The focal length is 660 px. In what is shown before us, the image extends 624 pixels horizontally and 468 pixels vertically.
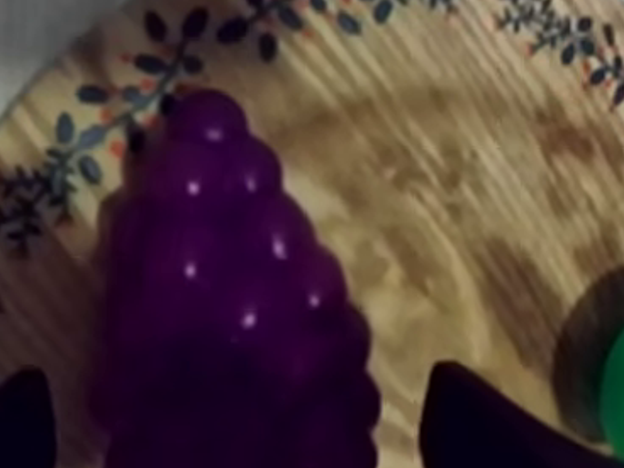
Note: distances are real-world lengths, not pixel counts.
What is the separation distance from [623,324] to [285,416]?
152 millimetres

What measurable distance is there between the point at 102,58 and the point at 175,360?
0.260 ft

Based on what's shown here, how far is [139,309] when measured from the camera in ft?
0.453

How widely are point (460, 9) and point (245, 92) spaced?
0.070m

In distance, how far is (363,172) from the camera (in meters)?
0.189

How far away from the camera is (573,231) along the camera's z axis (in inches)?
8.43

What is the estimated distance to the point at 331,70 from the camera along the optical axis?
17.8 cm

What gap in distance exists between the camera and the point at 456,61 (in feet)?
0.620

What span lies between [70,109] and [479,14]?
0.121m

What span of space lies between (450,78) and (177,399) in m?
0.121

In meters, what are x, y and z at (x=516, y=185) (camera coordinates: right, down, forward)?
(0.066, -0.016, 0.205)

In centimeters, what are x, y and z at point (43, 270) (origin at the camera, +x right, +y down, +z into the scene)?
(-7.0, 0.9, 16.1)

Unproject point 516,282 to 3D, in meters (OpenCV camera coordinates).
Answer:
(0.068, 0.015, 0.210)

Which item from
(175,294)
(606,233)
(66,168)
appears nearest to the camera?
(175,294)

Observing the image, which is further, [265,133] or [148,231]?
[265,133]

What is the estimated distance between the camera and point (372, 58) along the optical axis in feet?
0.595

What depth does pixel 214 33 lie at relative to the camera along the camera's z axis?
166 mm

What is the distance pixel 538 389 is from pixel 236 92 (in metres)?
0.145

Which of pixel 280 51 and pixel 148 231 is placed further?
pixel 280 51

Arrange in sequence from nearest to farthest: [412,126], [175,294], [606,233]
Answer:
[175,294]
[412,126]
[606,233]

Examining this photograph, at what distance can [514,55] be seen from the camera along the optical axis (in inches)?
7.60

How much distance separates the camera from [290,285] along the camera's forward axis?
0.461 feet

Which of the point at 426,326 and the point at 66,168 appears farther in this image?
the point at 426,326
